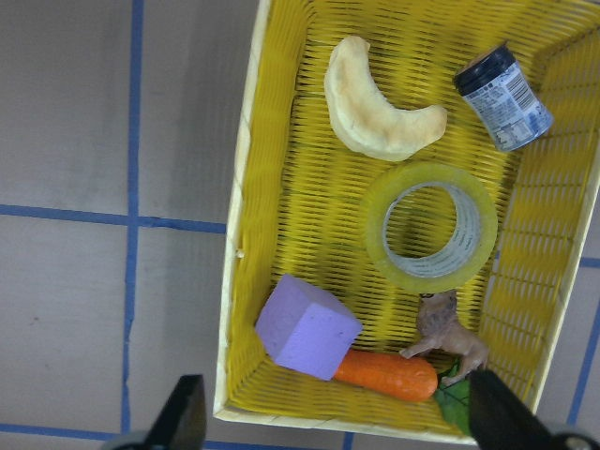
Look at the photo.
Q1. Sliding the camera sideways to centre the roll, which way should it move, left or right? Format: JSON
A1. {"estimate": "right"}

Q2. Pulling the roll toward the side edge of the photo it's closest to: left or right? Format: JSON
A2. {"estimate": "right"}

